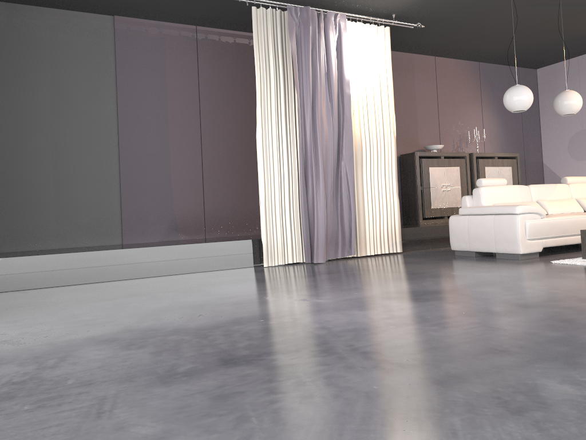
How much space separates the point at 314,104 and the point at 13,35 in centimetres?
336

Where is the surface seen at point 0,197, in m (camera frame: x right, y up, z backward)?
(-3.10, -0.03, -5.38)

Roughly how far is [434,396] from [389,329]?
87 cm

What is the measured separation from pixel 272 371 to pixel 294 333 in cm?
57

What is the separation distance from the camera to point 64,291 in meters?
4.28

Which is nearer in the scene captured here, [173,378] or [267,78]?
[173,378]

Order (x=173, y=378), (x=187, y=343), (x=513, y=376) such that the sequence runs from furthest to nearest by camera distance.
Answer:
(x=187, y=343) → (x=173, y=378) → (x=513, y=376)

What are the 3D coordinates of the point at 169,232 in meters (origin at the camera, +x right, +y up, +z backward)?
(-1.50, -0.46, -6.15)

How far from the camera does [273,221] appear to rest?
552 cm

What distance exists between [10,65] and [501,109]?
7550 mm

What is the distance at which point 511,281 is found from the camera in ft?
11.9

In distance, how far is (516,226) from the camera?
4.92m

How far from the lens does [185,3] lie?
5.76m

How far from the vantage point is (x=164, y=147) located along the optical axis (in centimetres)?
618

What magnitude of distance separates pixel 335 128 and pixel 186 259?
7.22 ft

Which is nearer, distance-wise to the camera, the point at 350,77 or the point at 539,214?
the point at 539,214

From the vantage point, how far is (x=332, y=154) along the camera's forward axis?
575cm

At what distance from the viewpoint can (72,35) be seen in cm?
579

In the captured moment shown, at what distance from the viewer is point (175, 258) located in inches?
203

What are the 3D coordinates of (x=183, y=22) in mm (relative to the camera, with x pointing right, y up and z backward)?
(-1355, 2146, -6301)

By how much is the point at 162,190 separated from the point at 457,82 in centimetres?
525

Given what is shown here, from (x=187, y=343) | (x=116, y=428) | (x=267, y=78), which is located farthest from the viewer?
(x=267, y=78)

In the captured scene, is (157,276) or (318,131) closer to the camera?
(157,276)
